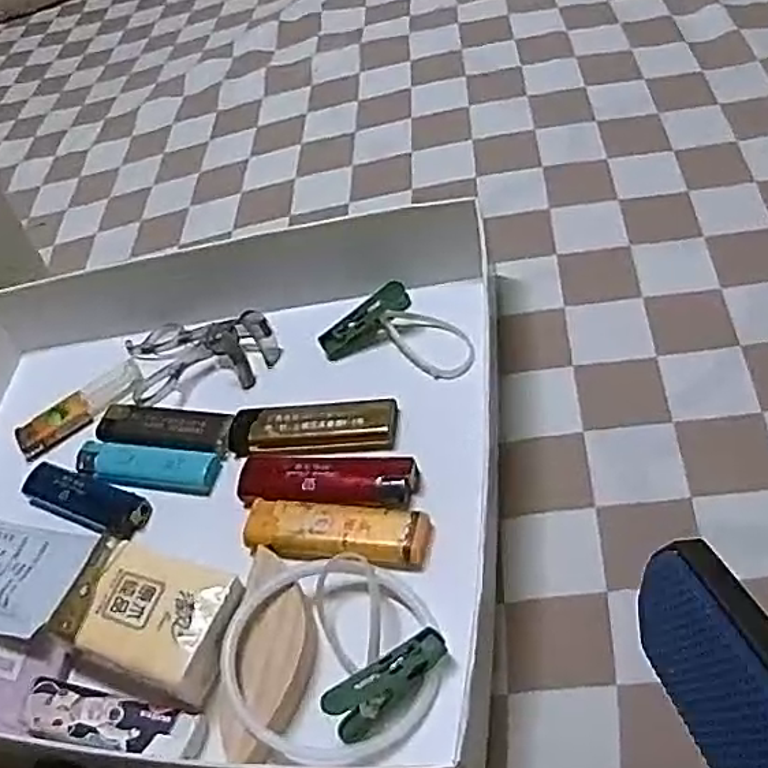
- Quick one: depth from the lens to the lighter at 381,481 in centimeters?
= 34.5
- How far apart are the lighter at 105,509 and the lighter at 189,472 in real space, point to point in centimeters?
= 4.5
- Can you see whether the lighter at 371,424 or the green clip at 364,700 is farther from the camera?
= lighter
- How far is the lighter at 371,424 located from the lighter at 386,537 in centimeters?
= 6.1
